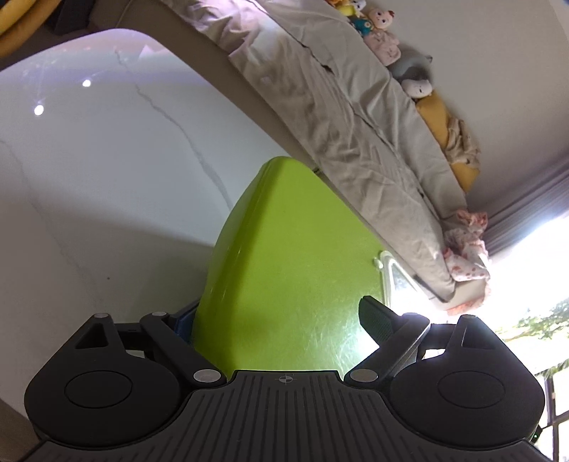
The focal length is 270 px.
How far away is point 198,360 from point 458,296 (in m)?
1.705

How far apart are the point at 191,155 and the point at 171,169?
48 millimetres

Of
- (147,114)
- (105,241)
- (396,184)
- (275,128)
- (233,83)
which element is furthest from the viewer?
(396,184)

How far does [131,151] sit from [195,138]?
0.115 meters

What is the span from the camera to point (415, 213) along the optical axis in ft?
3.701

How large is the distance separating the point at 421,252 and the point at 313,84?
35.07 inches

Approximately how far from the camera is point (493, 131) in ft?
4.409

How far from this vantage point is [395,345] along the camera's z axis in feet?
0.255

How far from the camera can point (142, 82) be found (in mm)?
334

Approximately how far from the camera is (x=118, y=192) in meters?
0.249

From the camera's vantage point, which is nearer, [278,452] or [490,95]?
[278,452]

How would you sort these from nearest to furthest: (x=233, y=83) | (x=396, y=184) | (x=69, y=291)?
(x=69, y=291) → (x=233, y=83) → (x=396, y=184)

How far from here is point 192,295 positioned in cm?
26.8

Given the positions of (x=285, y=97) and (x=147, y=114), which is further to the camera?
(x=285, y=97)

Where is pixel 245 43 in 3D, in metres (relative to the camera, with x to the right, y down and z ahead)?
(-0.124, -0.628, 0.699)

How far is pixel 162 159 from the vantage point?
0.312m

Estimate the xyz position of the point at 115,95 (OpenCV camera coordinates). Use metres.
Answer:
(-0.241, -0.199, 0.285)

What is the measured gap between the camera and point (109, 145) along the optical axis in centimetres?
25.8

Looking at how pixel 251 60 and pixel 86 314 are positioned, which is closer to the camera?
pixel 86 314

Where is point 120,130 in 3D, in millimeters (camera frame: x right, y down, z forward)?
(-209, -134, 277)

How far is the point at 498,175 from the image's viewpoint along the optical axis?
1541 mm

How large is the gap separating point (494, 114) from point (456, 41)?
0.575 meters

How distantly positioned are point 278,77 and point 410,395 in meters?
0.918
